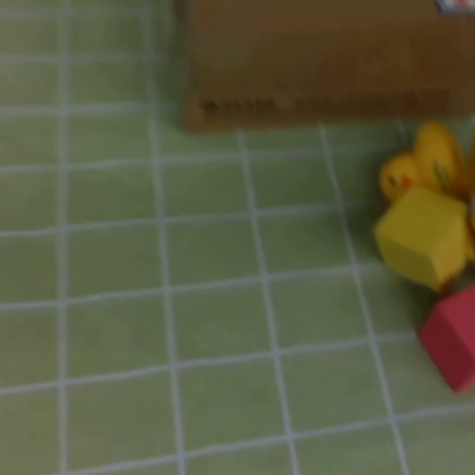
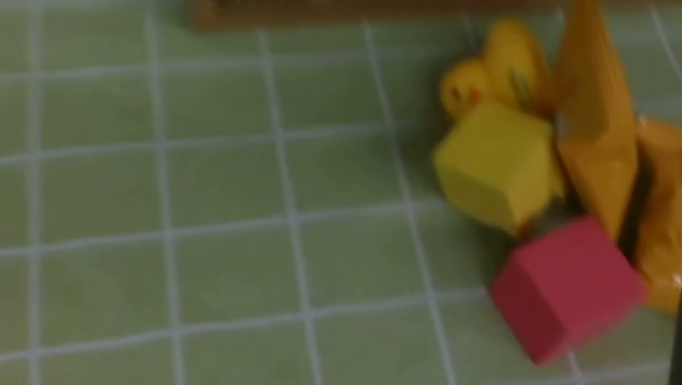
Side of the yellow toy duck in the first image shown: right.
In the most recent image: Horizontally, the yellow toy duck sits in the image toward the right.
